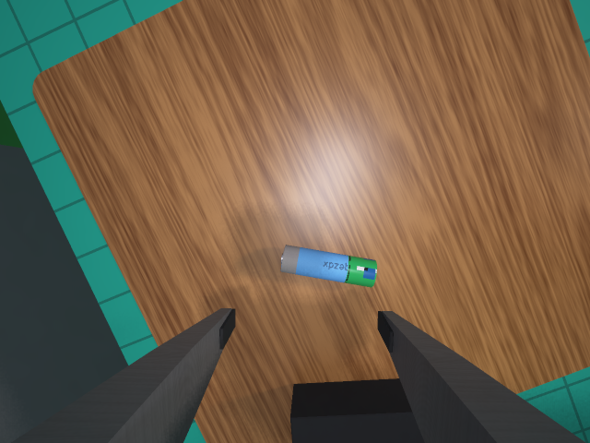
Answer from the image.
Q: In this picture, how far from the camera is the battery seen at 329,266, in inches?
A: 8.3 inches
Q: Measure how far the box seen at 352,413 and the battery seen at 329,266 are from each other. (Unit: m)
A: 0.104 meters
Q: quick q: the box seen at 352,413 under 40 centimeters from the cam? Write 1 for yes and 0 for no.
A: 1
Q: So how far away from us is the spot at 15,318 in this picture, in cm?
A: 48.3 centimeters
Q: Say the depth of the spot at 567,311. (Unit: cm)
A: 22.2 centimeters
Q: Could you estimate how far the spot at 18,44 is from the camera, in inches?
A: 9.1 inches
